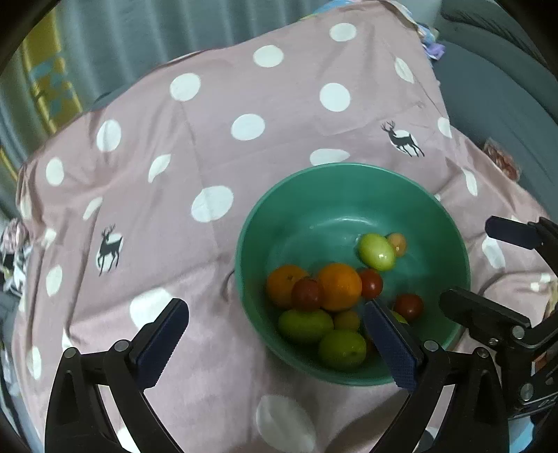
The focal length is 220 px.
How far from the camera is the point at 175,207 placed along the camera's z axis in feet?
1.012

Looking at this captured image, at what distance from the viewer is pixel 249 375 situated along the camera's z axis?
162mm

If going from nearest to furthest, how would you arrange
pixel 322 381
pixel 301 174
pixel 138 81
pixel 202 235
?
1. pixel 322 381
2. pixel 301 174
3. pixel 202 235
4. pixel 138 81

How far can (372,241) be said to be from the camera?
8.14 inches

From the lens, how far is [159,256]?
10.29 inches

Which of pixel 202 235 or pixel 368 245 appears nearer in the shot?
pixel 368 245

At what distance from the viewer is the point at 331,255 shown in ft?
0.771

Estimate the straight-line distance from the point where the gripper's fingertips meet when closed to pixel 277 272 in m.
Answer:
0.067

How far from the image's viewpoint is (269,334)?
133mm

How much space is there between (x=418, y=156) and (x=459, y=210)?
0.146m

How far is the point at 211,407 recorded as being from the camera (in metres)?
0.155

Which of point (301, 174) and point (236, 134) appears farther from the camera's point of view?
point (236, 134)

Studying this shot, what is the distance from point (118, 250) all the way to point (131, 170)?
0.702ft

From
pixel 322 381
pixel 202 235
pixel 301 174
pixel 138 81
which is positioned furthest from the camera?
pixel 138 81

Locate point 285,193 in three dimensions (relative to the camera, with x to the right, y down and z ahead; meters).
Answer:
(0.008, -0.044, 0.209)

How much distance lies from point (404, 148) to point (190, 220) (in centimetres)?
42.1

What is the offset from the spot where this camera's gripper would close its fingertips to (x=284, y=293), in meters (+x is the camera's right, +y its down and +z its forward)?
(0.006, 0.014, 0.055)

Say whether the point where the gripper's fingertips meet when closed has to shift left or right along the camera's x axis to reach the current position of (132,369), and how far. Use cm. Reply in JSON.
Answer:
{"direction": "left", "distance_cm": 5.2}

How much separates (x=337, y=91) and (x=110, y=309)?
1.824ft

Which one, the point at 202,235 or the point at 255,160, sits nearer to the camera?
the point at 202,235

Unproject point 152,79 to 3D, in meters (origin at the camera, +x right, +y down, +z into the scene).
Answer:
(-0.274, -0.350, 0.316)

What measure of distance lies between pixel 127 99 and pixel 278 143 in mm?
360

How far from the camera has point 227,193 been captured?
31.2 centimetres

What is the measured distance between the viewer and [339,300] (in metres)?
0.176

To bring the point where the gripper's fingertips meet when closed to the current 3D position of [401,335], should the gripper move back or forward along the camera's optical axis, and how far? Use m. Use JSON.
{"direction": "back", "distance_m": 0.058}

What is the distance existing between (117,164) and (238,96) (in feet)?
1.016

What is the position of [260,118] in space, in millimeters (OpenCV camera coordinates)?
(-34, -248, 393)
